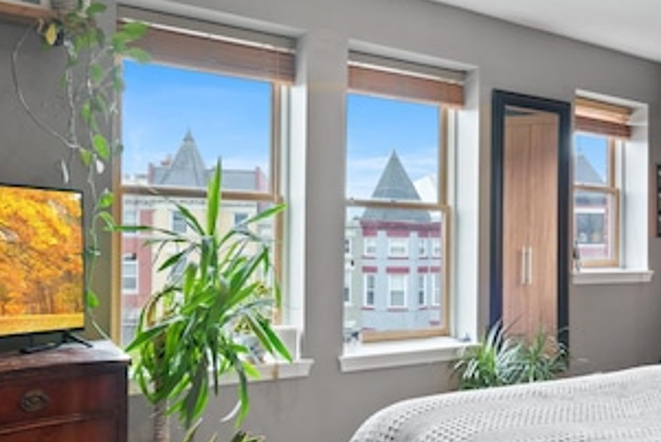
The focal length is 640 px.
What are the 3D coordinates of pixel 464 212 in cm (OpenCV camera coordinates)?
(77, -4, 352)

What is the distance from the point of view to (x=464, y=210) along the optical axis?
3.53 m

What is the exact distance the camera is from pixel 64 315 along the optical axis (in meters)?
2.43

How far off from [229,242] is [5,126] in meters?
0.92

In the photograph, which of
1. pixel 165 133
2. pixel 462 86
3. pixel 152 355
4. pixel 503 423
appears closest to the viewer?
pixel 503 423

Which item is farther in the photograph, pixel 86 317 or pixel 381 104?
pixel 381 104

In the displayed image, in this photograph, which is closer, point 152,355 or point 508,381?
point 152,355

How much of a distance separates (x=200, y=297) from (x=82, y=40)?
1081mm

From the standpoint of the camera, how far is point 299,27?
3137mm

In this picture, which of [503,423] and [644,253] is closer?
[503,423]

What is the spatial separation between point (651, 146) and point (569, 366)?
64.5 inches

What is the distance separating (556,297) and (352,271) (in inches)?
50.9

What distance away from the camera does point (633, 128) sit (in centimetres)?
416

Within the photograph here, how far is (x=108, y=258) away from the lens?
9.12 feet

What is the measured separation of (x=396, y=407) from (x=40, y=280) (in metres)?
1.38

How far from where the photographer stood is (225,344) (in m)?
2.41

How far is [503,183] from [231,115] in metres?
1.51

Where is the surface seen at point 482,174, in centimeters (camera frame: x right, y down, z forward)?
(85, -25, 347)

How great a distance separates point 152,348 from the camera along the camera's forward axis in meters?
2.41

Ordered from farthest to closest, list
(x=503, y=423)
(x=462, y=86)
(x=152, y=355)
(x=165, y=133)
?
1. (x=462, y=86)
2. (x=165, y=133)
3. (x=152, y=355)
4. (x=503, y=423)

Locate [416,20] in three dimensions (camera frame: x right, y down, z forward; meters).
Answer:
(0.47, -1.02, 3.37)

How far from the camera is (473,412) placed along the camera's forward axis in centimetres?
156

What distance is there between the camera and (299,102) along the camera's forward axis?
10.4ft
